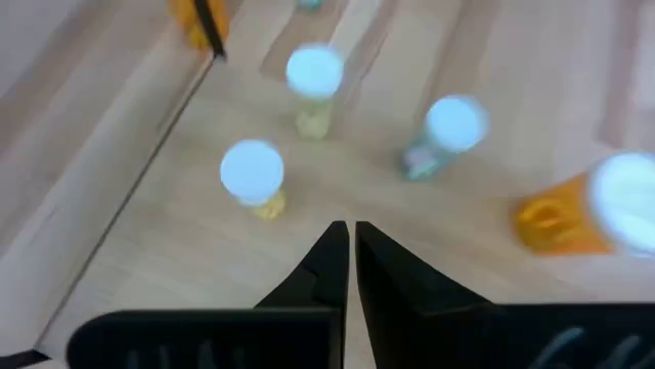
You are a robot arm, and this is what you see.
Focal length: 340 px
Question: Ignore everything else; how wide is the white cap located at (251, 164)? Use cm.
Answer: 2.8 centimeters

